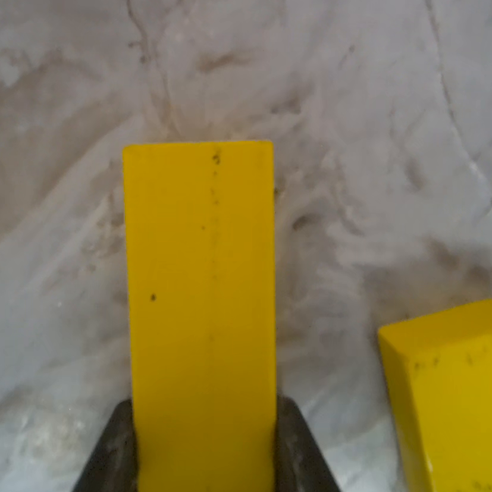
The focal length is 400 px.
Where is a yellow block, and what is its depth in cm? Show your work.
Pixel: (196, 188)
Edge pixels: (131, 342), (274, 338)
Size in pixels = sqrt((274 - 131)^2 + (342 - 338)^2) = 143 px
Actual size ≈ 2.9 cm
Distance = focal length * actual size / size in pixels = 400 * 2.9 / 143 = 8.1 cm
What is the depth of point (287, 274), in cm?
9.6
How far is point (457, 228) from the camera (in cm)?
9.6
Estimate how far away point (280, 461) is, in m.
0.077
